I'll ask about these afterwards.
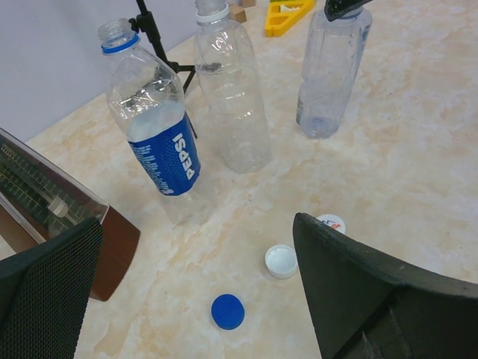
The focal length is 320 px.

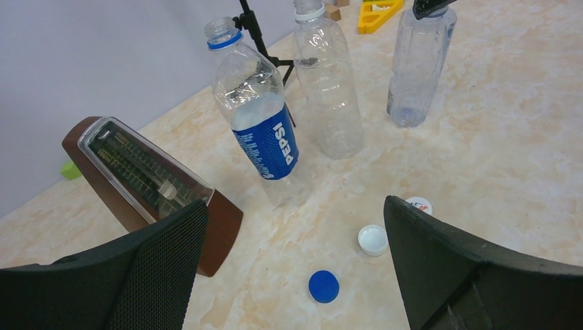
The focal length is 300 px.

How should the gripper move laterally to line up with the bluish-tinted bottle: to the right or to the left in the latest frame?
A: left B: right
B
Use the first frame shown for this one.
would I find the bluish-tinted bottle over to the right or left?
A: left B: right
B
